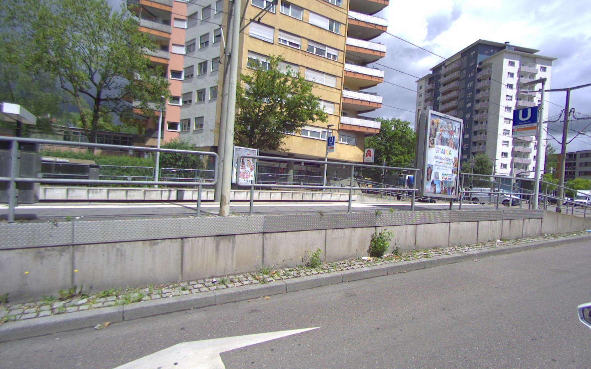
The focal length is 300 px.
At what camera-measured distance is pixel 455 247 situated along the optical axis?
6.83m

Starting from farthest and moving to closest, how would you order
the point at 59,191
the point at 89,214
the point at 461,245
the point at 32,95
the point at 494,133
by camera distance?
the point at 494,133 > the point at 32,95 > the point at 59,191 > the point at 461,245 > the point at 89,214

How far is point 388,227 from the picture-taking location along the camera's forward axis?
20.2ft

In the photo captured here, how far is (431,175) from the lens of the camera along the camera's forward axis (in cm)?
692

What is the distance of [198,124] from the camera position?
32431 mm

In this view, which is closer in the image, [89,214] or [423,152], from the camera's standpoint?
[89,214]

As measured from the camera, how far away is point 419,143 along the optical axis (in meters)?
6.69

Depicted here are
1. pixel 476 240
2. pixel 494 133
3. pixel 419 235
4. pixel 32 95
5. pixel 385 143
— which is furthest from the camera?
pixel 494 133

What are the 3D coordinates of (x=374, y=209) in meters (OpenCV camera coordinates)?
(1.50, 0.42, 5.94)

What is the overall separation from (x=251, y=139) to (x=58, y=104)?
58.6 ft

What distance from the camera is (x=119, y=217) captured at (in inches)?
151

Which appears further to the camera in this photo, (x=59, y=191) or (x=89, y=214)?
(x=59, y=191)

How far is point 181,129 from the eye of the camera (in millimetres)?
33170

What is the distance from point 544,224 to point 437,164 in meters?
5.86

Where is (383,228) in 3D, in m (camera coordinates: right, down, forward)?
(1.71, 0.81, 6.09)

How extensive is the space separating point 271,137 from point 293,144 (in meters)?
6.52

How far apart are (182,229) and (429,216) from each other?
532 centimetres

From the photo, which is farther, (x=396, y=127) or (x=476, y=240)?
(x=396, y=127)

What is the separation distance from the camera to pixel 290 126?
2639cm

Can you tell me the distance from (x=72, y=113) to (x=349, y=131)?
30418mm

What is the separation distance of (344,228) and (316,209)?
26.9 inches

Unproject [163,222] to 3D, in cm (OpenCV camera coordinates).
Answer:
(-176, 45, 397)

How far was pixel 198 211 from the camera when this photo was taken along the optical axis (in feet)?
15.8
